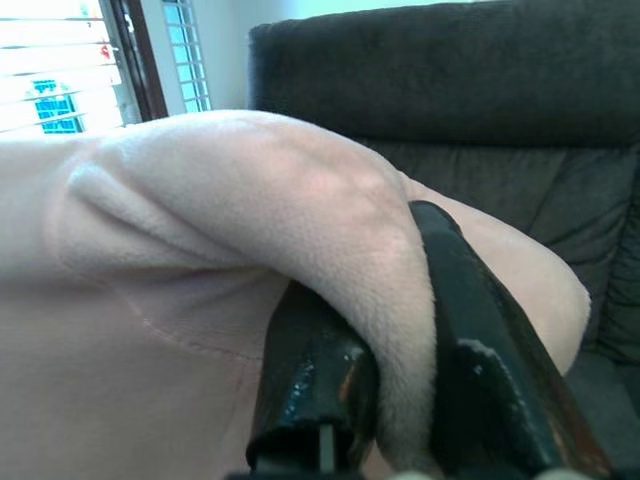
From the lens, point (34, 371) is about 3.7 inches away.
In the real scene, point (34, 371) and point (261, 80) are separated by 30.7 inches, point to point.
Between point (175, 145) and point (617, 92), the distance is 26.5 inches.
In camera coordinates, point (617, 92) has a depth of 21.7 inches.
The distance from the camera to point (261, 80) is 31.4 inches.
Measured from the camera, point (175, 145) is 2.7 inches away.
